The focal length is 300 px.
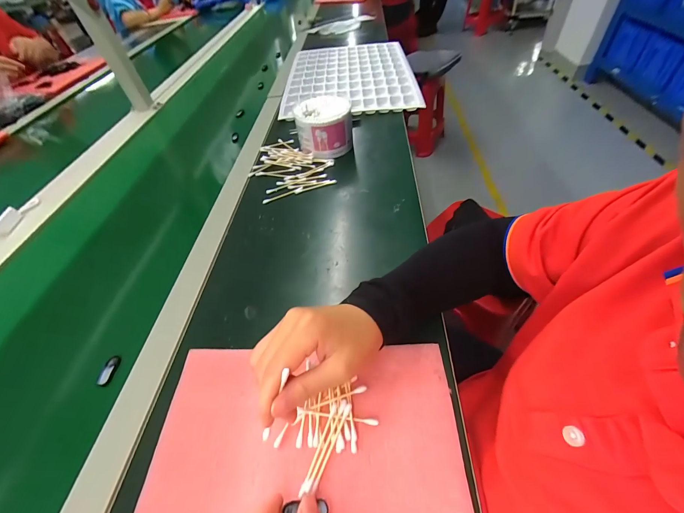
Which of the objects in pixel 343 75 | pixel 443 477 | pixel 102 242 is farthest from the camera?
pixel 102 242

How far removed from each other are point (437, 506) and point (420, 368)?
0.335 feet

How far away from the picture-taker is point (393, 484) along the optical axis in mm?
232

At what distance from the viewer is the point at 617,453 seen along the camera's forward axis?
0.549 feet

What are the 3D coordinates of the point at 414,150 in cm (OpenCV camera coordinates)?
(43.7, -64.3, 181.0)

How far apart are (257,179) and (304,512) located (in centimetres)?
48.2

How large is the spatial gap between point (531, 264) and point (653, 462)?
189 millimetres

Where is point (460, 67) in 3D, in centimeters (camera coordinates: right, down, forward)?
(85.0, -135.7, 213.6)

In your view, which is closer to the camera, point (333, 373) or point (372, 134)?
point (333, 373)

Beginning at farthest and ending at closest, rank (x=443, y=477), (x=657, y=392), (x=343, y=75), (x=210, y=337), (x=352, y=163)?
(x=343, y=75) → (x=352, y=163) → (x=210, y=337) → (x=443, y=477) → (x=657, y=392)

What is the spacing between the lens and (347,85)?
0.759m

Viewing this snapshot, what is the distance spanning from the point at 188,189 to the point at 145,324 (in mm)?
570

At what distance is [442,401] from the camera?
0.267 meters

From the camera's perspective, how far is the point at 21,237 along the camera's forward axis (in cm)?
52.6

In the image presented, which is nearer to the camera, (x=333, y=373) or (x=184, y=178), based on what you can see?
(x=333, y=373)

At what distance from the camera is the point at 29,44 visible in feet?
3.469

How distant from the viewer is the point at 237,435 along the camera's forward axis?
262mm

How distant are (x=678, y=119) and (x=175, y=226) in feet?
9.022

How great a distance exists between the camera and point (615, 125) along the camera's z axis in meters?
1.940

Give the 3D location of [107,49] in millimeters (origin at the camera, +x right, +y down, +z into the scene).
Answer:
(-541, -478, 688)

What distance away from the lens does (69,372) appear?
100.8 centimetres

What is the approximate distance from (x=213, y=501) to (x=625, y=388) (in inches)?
12.00

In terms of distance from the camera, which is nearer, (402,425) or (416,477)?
(416,477)
